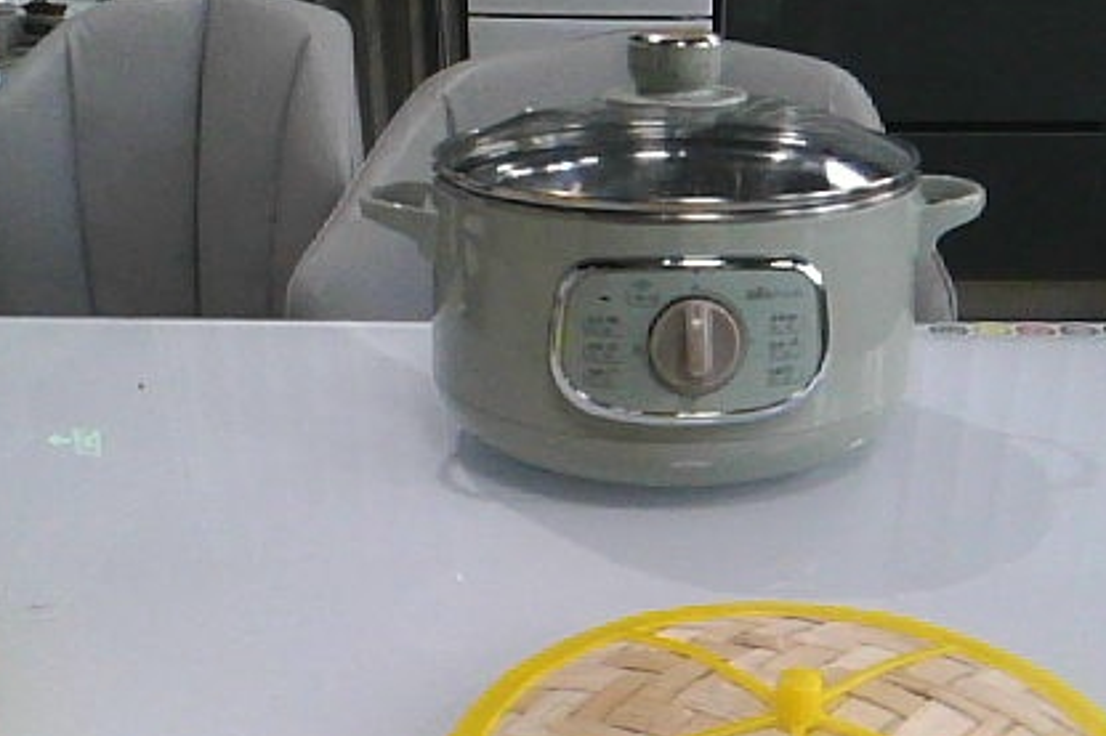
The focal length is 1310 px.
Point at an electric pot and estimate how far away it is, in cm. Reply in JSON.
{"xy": [673, 259], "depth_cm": 55.0}
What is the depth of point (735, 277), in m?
0.55
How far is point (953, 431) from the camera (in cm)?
70.2
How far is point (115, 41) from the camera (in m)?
1.49
